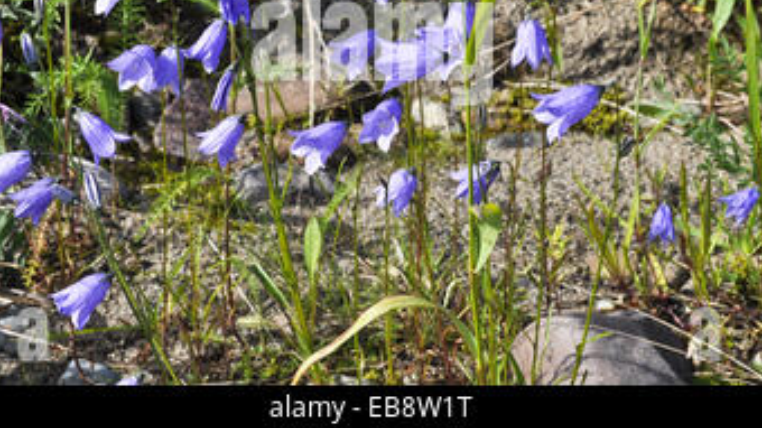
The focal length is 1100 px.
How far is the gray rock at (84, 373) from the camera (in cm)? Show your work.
Endpoints: (59, 377), (119, 377)
True size ~ 14.2 cm
Size in the image = 119 - 59 = 60 px
Depth = focal length * true size / size in the image = 1100 * 14.2 / 60 = 260.3 cm
